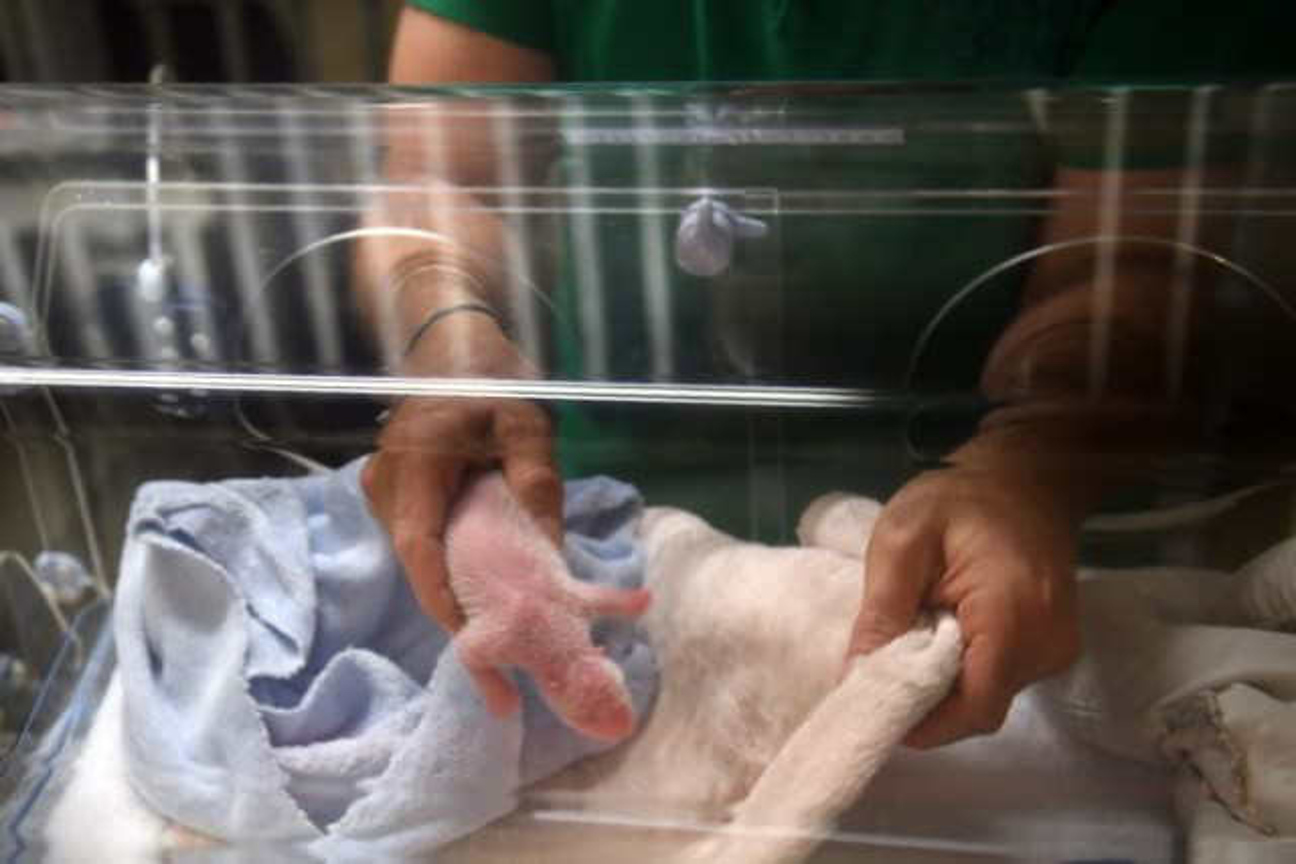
Question: I'd like to know the width of the folded blue towel @ <331, 670>. Give it in m.
Answer: 0.32 m

Question: wondering how long the newborn panda cub @ <531, 614> is
Give it in m.
Answer: 0.17 m

Question: I need the length of the beaded bracelet @ <446, 314>. Give it in m.
Answer: 0.06 m

